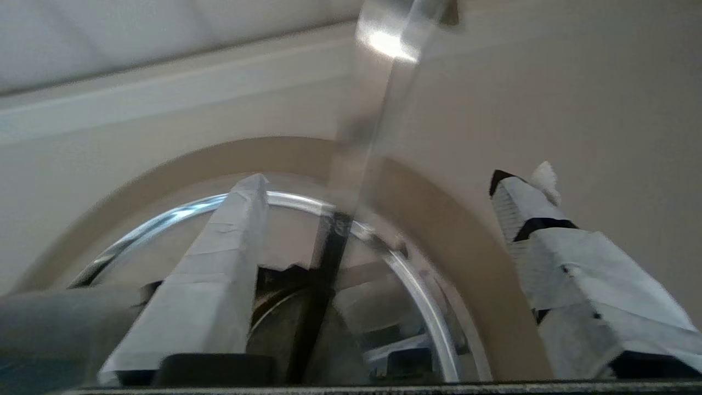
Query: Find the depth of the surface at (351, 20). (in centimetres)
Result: 23.8
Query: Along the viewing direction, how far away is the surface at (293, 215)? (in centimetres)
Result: 20.1
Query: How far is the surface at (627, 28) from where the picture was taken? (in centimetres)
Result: 22.4
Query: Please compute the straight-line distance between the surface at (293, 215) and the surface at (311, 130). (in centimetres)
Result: 6.4
